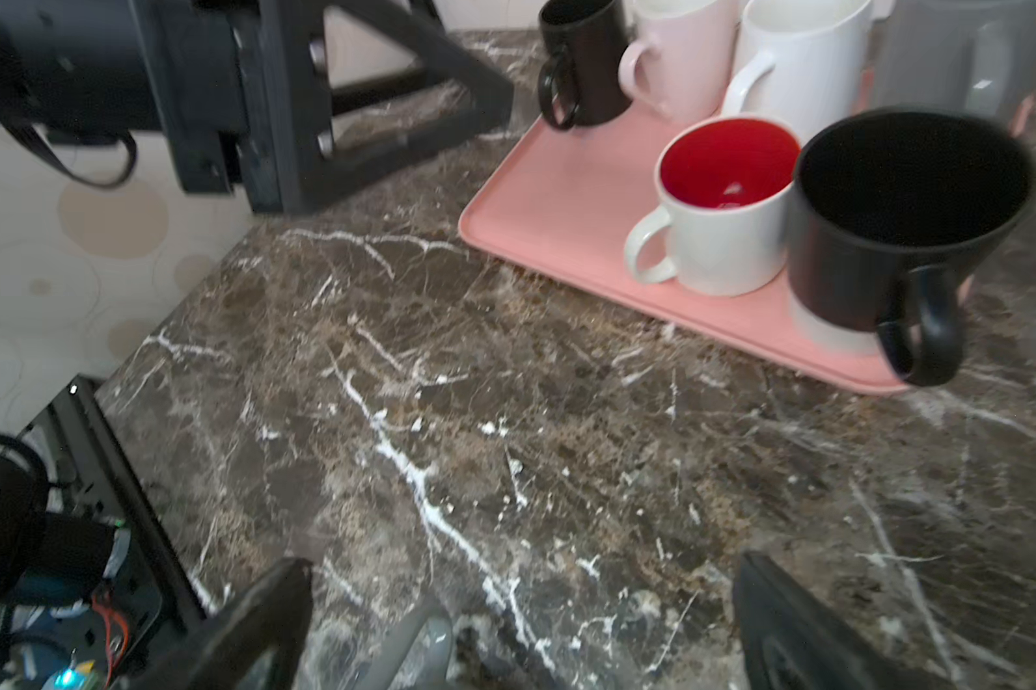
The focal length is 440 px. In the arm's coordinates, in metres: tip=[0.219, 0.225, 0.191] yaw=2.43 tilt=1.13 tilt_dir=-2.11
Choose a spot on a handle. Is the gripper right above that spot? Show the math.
Handle: pixel (926, 358)
Where the gripper would land: (633, 631)
Error right in the picture ~ 0.146 m
Error up in the picture ~ 0.082 m
Picture right, in the arm's axes = (cos(yaw), sin(yaw)) = (cos(2.43), sin(2.43)) = (-0.757, 0.653)
Picture up, in the arm's axes = (-sin(yaw), cos(yaw)) = (-0.653, -0.757)
Move = error right * picture right + error up * picture up = 0.146 * (-0.757, 0.653) + 0.082 * (-0.653, -0.757) = (-0.164, 0.033) m
New position = tip + move = (0.219, 0.225) + (-0.164, 0.033) = (0.055, 0.258) m
Length of the move = sqrt((-0.164)**2 + 0.033**2) = 0.167 m
Lined up (within 0.02 m)? 0.167 >= 0.02, so no
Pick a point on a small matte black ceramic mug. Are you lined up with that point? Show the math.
Small matte black ceramic mug: pixel (588, 62)
Where the gripper would land: (633, 631)
Error right in the picture ~ 0.035 m (measured parallel to the ground, though from here the point appears left of the landing spot)
Error up in the picture ~ 0.414 m
Picture right, in the arm's axes = (cos(yaw), sin(yaw)) = (cos(2.43), sin(2.43)) = (-0.757, 0.653)
Picture up, in the arm's axes = (-sin(yaw), cos(yaw)) = (-0.653, -0.757)
Move = error right * picture right + error up * picture up = 0.035 * (-0.757, 0.653) + 0.414 * (-0.653, -0.757) = (-0.297, -0.291) m
New position = tip + move = (0.219, 0.225) + (-0.297, -0.291) = (-0.078, -0.066) m
Length of the move = sqrt((-0.297)**2 + (-0.291)**2) = 0.416 m
Lined up (within 0.02 m)? 0.416 >= 0.02, so no
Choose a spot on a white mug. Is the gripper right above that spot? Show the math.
White mug: pixel (801, 54)
Where the gripper would land: (633, 631)
Error right in the picture ~ 0.173 m
Error up in the picture ~ 0.301 m
Picture right, in the arm's axes = (cos(yaw), sin(yaw)) = (cos(2.43), sin(2.43)) = (-0.757, 0.653)
Picture up, in the arm's axes = (-sin(yaw), cos(yaw)) = (-0.653, -0.757)
Move = error right * picture right + error up * picture up = 0.173 * (-0.757, 0.653) + 0.301 * (-0.653, -0.757) = (-0.328, -0.115) m
New position = tip + move = (0.219, 0.225) + (-0.328, -0.115) = (-0.109, 0.110) m
Length of the move = sqrt((-0.328)**2 + (-0.115)**2) = 0.348 m
Lined up (within 0.02 m)? 0.348 >= 0.02, so no
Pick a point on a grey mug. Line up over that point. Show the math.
Grey mug: pixel (979, 46)
Where the gripper would land: (633, 631)
Error right in the picture ~ 0.225 m
Error up in the picture ~ 0.223 m
Picture right, in the arm's axes = (cos(yaw), sin(yaw)) = (cos(2.43), sin(2.43)) = (-0.757, 0.653)
Picture up, in the arm's axes = (-sin(yaw), cos(yaw)) = (-0.653, -0.757)
Move = error right * picture right + error up * picture up = 0.225 * (-0.757, 0.653) + 0.223 * (-0.653, -0.757) = (-0.316, -0.022) m
New position = tip + move = (0.219, 0.225) + (-0.316, -0.022) = (-0.097, 0.203) m
Length of the move = sqrt((-0.316)**2 + (-0.022)**2) = 0.317 m
Lined up already (within 0.02 m)? 0.317 >= 0.02, so no
